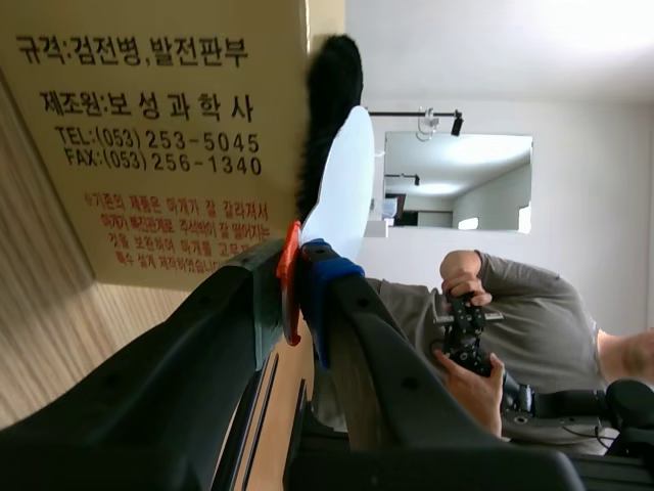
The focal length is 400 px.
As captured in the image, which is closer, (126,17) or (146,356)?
(146,356)

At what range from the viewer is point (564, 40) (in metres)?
1.741

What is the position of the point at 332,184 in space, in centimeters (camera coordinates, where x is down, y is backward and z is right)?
(-2.0, -13.7, 0.0)

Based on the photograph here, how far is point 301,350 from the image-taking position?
0.702 m

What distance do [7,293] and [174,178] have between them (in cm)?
7.1

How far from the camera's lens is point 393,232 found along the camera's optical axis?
8.239 feet

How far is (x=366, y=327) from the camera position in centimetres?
7.9

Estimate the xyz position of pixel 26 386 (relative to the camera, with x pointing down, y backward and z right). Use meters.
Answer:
(0.054, -0.148, -0.115)

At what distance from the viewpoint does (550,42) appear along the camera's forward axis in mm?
1758

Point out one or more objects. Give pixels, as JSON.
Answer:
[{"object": "white disc", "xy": [341, 184]}]

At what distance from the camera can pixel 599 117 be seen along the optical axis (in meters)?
2.310

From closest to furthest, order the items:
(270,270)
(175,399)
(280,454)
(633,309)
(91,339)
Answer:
(175,399) < (270,270) < (91,339) < (280,454) < (633,309)

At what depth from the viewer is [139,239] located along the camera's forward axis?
159mm

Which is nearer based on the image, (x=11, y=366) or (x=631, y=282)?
(x=11, y=366)

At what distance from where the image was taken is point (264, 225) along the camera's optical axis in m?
0.145

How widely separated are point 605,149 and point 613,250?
0.588 meters

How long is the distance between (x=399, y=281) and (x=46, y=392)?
241.1cm

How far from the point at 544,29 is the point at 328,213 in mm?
1987
